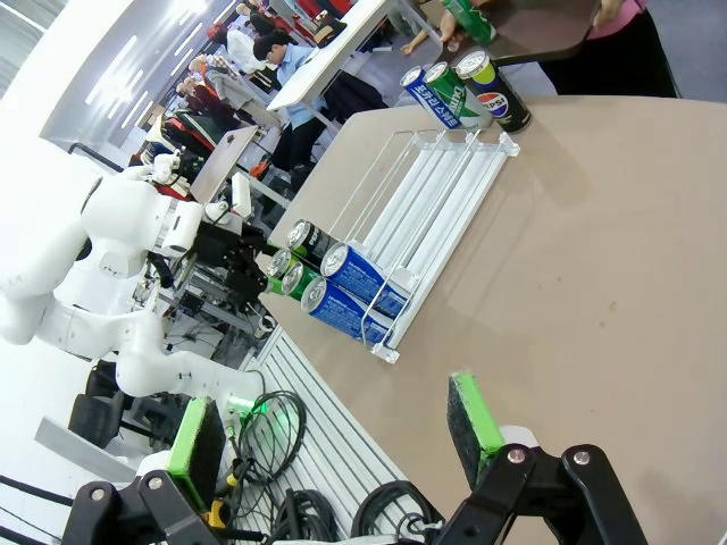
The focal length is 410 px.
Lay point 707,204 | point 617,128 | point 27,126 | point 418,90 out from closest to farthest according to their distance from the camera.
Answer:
point 707,204
point 617,128
point 418,90
point 27,126

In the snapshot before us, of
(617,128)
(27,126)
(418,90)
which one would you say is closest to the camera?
(617,128)

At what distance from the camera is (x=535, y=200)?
0.524 metres

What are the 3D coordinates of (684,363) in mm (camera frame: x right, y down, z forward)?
(297, 71, 288)

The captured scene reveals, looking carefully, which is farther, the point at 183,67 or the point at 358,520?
the point at 183,67

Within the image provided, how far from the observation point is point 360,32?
157.7cm

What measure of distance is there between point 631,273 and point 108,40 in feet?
16.351

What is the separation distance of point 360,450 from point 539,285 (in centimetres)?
50.9

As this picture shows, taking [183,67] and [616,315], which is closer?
[616,315]

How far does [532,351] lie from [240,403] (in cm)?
90.8

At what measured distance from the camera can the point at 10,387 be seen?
8.785ft

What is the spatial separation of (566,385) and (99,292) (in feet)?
12.170

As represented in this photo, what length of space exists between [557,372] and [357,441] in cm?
51.3

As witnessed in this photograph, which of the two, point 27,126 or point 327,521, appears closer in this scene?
point 327,521

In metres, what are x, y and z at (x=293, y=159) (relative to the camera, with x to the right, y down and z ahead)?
(-0.470, -0.928, 2.937)

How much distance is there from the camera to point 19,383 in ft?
9.132

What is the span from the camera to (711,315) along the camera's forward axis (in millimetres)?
281

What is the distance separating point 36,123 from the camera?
3.246m

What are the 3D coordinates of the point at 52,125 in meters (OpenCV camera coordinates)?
(-3.348, -1.759, 3.431)

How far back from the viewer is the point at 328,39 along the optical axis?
1807 millimetres

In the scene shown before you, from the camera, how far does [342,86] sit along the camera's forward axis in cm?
260.0

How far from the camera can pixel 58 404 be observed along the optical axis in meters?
3.058

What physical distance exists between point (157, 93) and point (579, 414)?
511.3 centimetres
